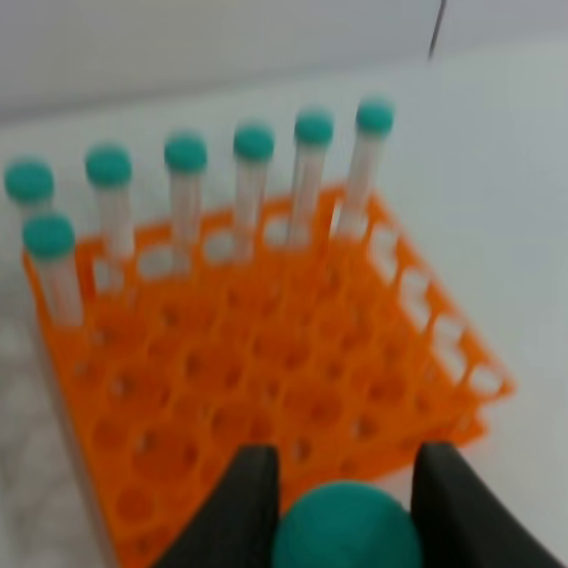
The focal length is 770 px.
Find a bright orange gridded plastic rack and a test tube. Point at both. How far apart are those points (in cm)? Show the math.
Bright orange gridded plastic rack: at (329, 350), depth ≈ 40.1 cm
Test tube: at (315, 126), depth ≈ 40.3 cm
Gap across the image ≈ 11.7 cm
Depth gap = 40.3 - 40.1 = 0.2 cm
Total distance = sqrt(gap across the image^2 + depth gap^2) = sqrt(11.7^2 + 0.2^2) = 11.7 cm
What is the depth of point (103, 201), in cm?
37.3
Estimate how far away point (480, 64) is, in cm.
68.6
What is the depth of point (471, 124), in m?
0.628
